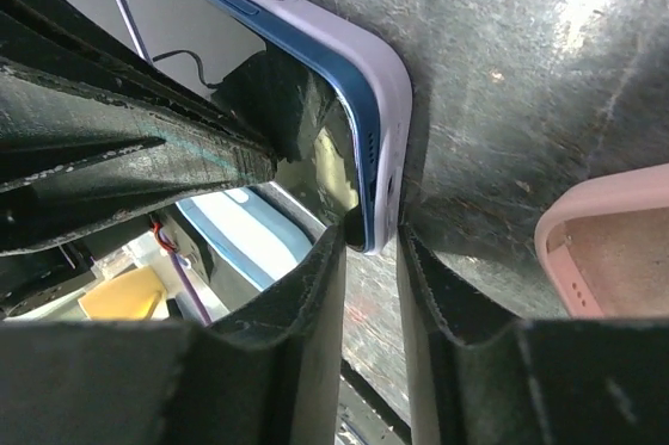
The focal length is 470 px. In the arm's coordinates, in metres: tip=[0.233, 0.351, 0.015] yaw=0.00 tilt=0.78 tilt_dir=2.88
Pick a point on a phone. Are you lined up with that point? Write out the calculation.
Phone: at (347, 60)
Going straight down, the gripper lands at: (374, 234)
Gap right in the picture ≈ -0.002 m
Gap up in the picture ≈ 0.062 m
Picture right, in the arm's axes = (cos(yaw), sin(yaw)) = (cos(0.00), sin(0.00)) = (1.000, 0.000)
Picture up, in the arm's axes = (-sin(yaw), cos(yaw)) = (0.000, 1.000)
Move = gap right · picture right + gap up · picture up = -0.002 · (1.000, 0.000) + 0.062 · (0.000, 1.000) = (-0.002, 0.062) m
Target = tip + move = (0.233, 0.351) + (-0.002, 0.062) = (0.231, 0.413) m
Length of the move = √((-0.002)² + 0.062²) = 0.062 m
Lined up (within 0.02 m)? 0.062 ≥ 0.02, so no
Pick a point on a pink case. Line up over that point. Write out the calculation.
Pink case: at (660, 240)
Going straight down, the gripper lands at: (374, 234)
Gap right in the picture ≈ 0.069 m
Gap up in the picture ≈ 0.045 m
Picture right, in the arm's axes = (cos(yaw), sin(yaw)) = (cos(0.00), sin(0.00)) = (1.000, 0.000)
Picture up, in the arm's axes = (-sin(yaw), cos(yaw)) = (0.000, 1.000)
Move = gap right · picture right + gap up · picture up = 0.069 · (1.000, 0.000) + 0.045 · (0.000, 1.000) = (0.069, 0.045) m
Target = tip + move = (0.233, 0.351) + (0.069, 0.045) = (0.302, 0.396) m
Length of the move = √(0.069² + 0.045²) = 0.082 m
Lined up before moving (within 0.02 m)? 0.082 ≥ 0.02, so no
